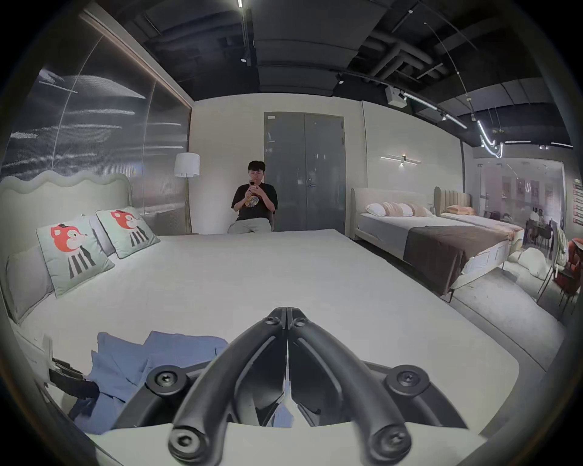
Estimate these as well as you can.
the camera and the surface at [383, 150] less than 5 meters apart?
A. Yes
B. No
A. Yes
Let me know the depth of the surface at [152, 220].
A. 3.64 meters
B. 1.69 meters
B. 1.69 meters
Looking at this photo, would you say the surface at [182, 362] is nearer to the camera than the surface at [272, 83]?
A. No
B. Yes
B. Yes
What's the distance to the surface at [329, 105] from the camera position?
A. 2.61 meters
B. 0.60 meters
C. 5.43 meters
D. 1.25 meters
A. 2.61 meters
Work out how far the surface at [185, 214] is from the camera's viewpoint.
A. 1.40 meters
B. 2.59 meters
B. 2.59 meters
